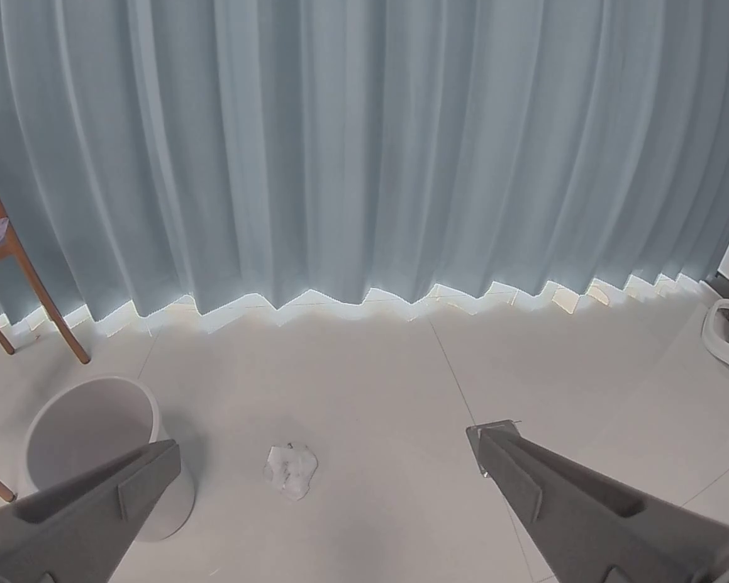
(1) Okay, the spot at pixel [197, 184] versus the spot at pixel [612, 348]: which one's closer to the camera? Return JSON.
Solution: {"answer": "spot at pixel [197, 184]"}
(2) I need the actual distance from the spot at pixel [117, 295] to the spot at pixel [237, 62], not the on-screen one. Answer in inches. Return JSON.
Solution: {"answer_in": 30.0}
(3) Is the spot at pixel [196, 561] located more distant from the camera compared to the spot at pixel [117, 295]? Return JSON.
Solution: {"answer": false}
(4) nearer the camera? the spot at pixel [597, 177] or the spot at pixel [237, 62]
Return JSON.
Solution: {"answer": "spot at pixel [237, 62]"}
